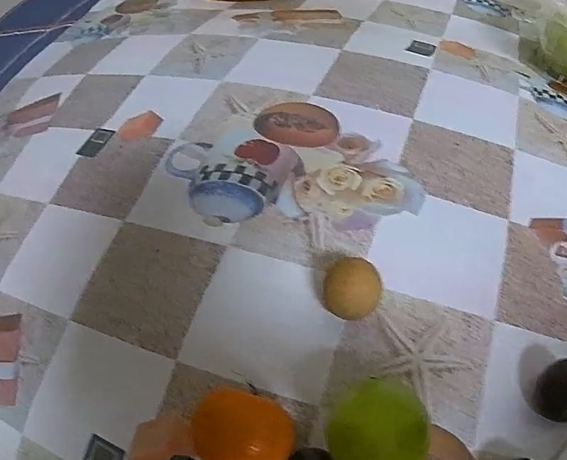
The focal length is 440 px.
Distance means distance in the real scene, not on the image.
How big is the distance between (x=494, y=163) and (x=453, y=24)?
0.621ft

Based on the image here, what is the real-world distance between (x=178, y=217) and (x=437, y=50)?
0.237 metres

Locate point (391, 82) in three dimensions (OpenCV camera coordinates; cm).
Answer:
(6.9, -10.6, 28.9)

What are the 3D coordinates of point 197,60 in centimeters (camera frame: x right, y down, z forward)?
(-7.2, -13.5, 32.4)

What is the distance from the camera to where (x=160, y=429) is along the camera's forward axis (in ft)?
0.550

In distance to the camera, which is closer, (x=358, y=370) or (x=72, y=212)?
(x=358, y=370)

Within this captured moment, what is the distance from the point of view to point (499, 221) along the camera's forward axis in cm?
21.5

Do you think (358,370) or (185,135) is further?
(185,135)

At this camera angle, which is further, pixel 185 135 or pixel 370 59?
pixel 370 59

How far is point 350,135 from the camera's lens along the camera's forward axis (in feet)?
0.850

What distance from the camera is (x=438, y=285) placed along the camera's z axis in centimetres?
19.6

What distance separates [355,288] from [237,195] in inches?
3.62

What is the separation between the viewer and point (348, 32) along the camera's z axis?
335 millimetres

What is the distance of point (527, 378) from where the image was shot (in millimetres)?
165

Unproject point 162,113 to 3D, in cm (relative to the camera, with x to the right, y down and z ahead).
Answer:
(-8.5, -8.3, 28.8)

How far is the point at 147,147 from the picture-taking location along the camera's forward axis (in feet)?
0.882

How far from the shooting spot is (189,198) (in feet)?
0.788

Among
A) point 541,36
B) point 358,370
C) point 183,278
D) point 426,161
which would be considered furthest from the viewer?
point 541,36

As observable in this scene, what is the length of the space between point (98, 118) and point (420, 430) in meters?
0.292

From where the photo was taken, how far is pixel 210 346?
189mm

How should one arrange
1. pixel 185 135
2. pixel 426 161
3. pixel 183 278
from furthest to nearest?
1. pixel 185 135
2. pixel 426 161
3. pixel 183 278

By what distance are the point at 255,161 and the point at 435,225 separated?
107 millimetres

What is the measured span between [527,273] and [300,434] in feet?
0.451
